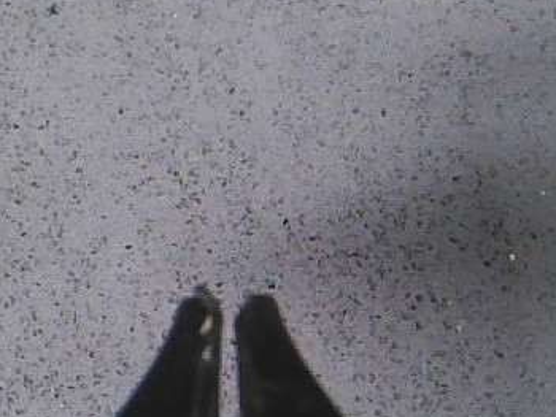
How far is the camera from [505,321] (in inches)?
12.19

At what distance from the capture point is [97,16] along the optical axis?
1.079 ft

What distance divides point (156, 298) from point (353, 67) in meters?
0.125

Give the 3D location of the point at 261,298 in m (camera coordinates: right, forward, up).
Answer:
(-0.007, 0.311, -0.035)

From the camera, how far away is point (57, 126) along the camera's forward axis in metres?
0.321

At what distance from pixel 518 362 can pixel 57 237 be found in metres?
0.185

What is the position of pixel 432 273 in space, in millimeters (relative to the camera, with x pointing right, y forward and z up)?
(60, 312, -25)

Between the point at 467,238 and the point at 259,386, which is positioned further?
the point at 467,238

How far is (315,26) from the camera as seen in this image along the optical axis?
328 millimetres

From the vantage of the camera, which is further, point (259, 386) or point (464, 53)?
point (464, 53)

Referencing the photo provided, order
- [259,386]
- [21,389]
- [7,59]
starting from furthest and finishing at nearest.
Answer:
[7,59] → [21,389] → [259,386]

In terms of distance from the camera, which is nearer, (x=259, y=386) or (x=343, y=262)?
(x=259, y=386)

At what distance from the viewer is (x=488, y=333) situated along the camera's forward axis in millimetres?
309

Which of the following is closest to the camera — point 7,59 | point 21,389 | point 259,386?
point 259,386

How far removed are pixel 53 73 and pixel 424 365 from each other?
0.630 ft

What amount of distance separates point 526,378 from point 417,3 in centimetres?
15.5

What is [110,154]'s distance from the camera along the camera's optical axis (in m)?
0.320

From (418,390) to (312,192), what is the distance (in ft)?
0.278

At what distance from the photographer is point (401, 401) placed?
305 mm

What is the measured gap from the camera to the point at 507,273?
0.312 meters

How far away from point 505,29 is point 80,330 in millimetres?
213

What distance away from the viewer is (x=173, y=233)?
314mm

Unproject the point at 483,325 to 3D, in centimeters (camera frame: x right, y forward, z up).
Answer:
(7.8, 30.9, -4.4)
